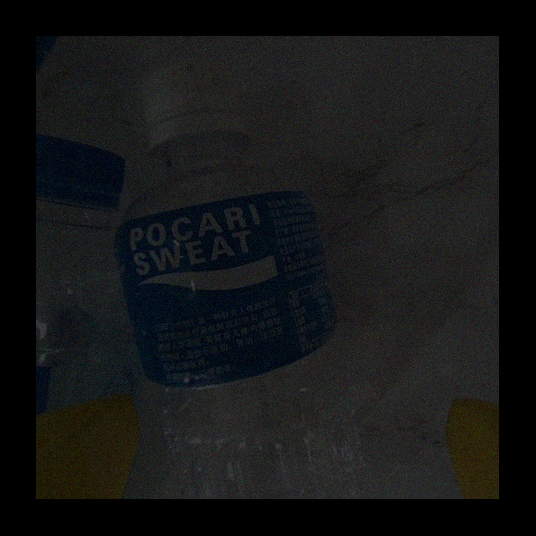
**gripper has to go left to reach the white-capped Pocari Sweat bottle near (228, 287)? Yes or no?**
yes

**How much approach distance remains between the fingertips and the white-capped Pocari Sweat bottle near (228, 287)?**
1.7 cm

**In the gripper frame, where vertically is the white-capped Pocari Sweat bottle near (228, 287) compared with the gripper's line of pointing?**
2.7 cm up

